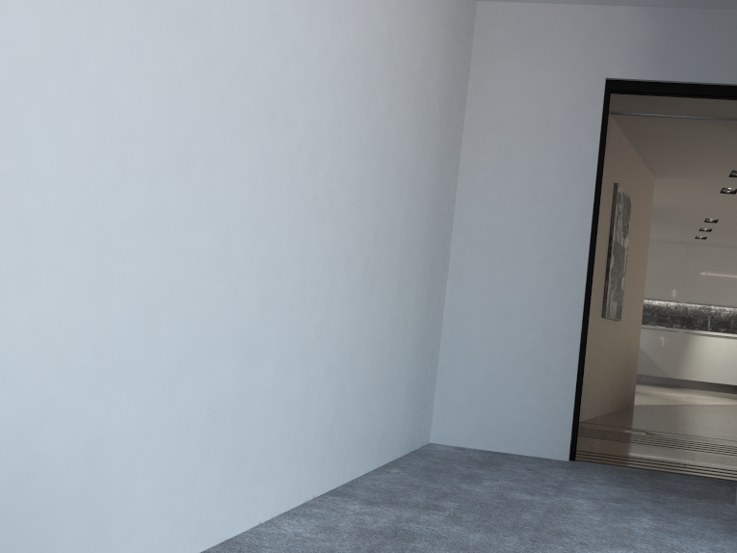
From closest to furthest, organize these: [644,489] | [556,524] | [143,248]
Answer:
[143,248] → [556,524] → [644,489]

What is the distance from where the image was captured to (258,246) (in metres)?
2.44

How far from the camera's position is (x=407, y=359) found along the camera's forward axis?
4066mm

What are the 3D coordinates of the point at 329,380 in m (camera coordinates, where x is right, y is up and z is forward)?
(-0.14, -0.37, 3.07)

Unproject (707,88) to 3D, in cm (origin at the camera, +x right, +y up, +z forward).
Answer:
(182, 102, 437)

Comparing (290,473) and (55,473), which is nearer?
(55,473)

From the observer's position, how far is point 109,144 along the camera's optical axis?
5.80 ft

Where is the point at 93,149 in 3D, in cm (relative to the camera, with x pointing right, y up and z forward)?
(-52, 24, 173)

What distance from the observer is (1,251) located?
1526mm

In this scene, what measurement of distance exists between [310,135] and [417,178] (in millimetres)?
1286

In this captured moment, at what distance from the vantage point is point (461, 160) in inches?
186

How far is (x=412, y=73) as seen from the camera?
370cm

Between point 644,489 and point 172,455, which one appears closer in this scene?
point 172,455

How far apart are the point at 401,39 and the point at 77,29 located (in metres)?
2.04

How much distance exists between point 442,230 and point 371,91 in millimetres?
1410

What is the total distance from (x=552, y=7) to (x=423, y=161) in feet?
4.55

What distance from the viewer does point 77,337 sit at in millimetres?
1735

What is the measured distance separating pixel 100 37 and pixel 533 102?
328cm

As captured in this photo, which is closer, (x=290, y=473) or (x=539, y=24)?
(x=290, y=473)

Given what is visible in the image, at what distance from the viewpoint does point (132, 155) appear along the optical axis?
6.05 ft

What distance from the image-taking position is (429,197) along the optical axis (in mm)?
4162

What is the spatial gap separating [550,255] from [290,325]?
2220mm

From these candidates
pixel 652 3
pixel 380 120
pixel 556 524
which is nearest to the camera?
pixel 556 524
